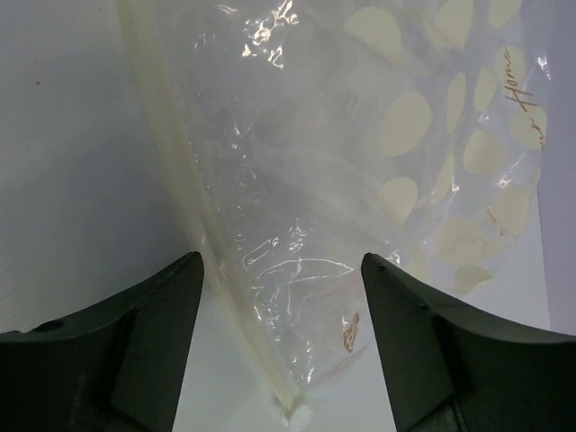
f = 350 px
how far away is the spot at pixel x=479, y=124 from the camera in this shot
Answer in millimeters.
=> 294 millimeters.
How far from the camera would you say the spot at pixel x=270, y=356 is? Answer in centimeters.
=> 19 centimeters.
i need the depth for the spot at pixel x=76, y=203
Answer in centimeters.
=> 12 centimeters.
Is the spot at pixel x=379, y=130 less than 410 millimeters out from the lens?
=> Yes.
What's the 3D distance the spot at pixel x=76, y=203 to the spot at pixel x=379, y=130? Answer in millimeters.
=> 168 millimeters.
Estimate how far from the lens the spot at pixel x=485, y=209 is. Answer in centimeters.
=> 33 centimeters.
